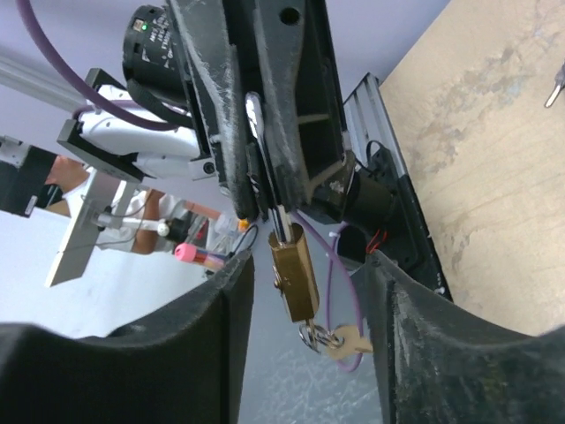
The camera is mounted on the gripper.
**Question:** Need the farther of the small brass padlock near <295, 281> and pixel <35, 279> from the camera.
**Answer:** pixel <35, 279>

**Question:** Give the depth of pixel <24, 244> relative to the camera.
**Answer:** 8.6 feet

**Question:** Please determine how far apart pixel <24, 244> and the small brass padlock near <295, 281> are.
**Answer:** 9.9 feet

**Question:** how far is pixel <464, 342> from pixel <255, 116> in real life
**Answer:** 0.3 feet

